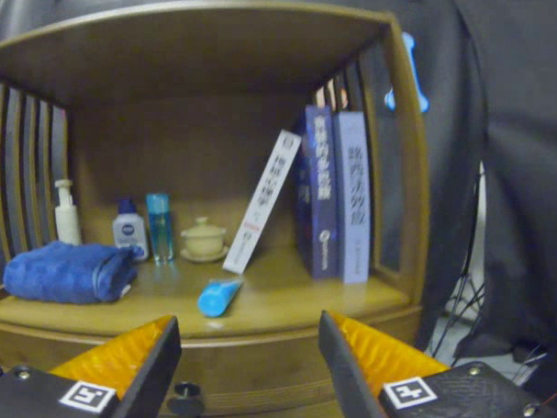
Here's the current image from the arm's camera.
Tell me if the desk located at x=293, y=294 is beyond 0.19 m from the camera. Yes or no? -> Yes
What is the distance between the camera and pixel x=435, y=79? -> 0.781 m
In terms of distance from the camera, does the white book located at x=261, y=200 exceed the wooden cabinet located at x=196, y=193? Yes or no? -> No
the camera and the light blue tube located at x=218, y=296 less than 0.2 m apart? Yes or no? -> No
